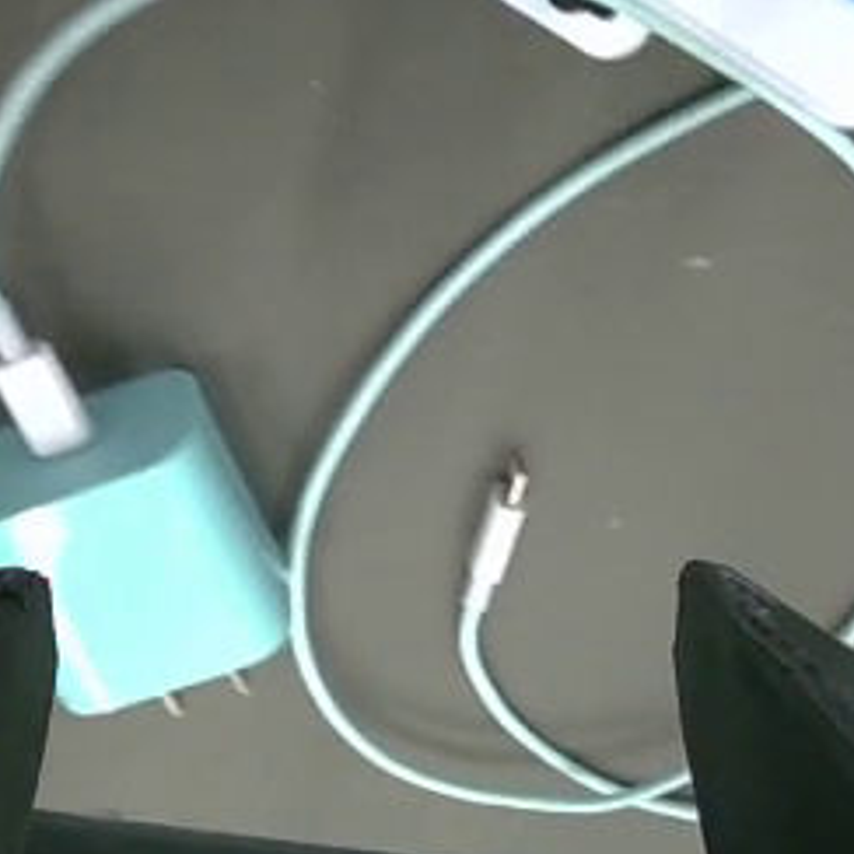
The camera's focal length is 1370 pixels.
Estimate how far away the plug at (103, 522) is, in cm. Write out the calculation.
Actual size ≈ 6.0 cm
Edge pixels: (21, 350), (183, 688)
Size in the image = sqrt((183 - 21)^2 + (688 - 350)^2) = 375 px
Distance from the camera = focal length * actual size / size in the image = 1370 * 6.0 / 375 = 21.9 cm
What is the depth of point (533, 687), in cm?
26.3
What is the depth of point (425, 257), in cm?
21.1
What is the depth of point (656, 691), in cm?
26.6
